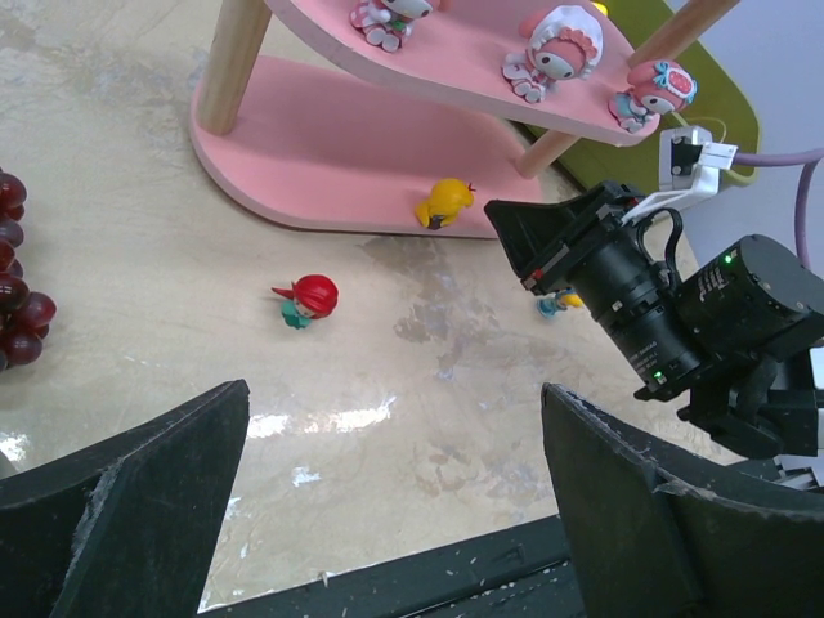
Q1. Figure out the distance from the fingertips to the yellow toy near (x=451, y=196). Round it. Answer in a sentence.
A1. The distance separating the yellow toy near (x=451, y=196) from the fingertips is 33 centimetres.

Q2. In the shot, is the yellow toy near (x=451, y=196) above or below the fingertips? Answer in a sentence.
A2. The yellow toy near (x=451, y=196) appears above the fingertips in the shot.

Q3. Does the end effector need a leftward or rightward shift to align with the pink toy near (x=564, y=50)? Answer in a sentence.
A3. Relative to the gripper, the pink toy near (x=564, y=50) is on the right.

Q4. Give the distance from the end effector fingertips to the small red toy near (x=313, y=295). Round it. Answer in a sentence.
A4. The distance separating the small red toy near (x=313, y=295) from the fingertips is 24 centimetres.

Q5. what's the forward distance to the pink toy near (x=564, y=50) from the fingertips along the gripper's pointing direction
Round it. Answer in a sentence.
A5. The forward offset of the pink toy near (x=564, y=50) from the gripper's fingertips along the gripper's pointing direction is 25 centimetres.

